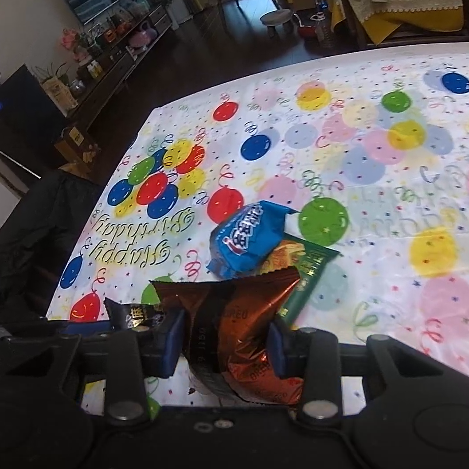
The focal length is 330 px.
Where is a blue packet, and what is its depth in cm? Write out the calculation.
Pixel: (245, 239)
Endpoints: (227, 219), (268, 254)
Size in the image = sqrt((268 - 227)**2 + (254 - 219)**2) = 54 px
Physical size ~ 4.4 cm
Depth = focal length * physical size / size in the image = 330 * 4.4 / 54 = 26.9 cm
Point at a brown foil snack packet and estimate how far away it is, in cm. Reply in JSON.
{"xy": [232, 313], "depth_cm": 13.1}
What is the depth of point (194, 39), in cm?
312.2
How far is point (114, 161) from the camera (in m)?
2.082
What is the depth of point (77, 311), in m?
0.341
